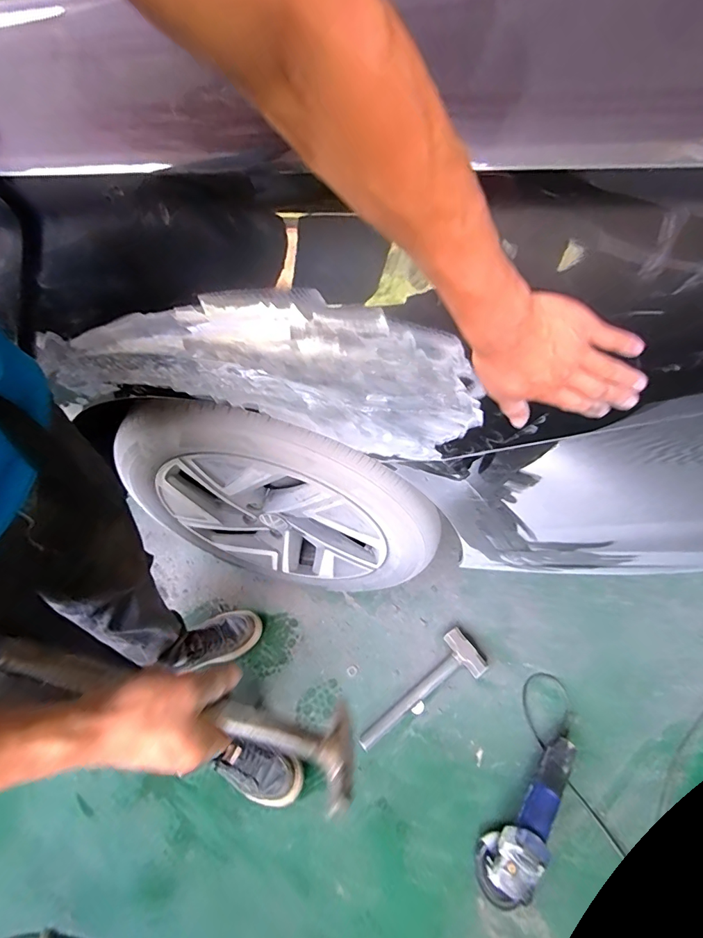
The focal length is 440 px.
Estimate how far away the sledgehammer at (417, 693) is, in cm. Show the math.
Edges: (463, 632), (364, 751)
True size across the line of sight: about 33.9 cm
Size in pixels = sqrt((463 - 364)^2 + (751 - 632)^2) = 155 px
Distance = focal length * true size / size in pixels = 440 * 33.9 / 155 = 96.2 cm
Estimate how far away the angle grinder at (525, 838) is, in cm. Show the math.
Edges: (559, 735), (500, 910)
True size across the line of sight: about 33.4 cm
Size in pixels = sqrt((559 - 500)^2 + (910 - 735)^2) = 185 px
Distance = focal length * true size / size in pixels = 440 * 33.4 / 185 = 79.4 cm
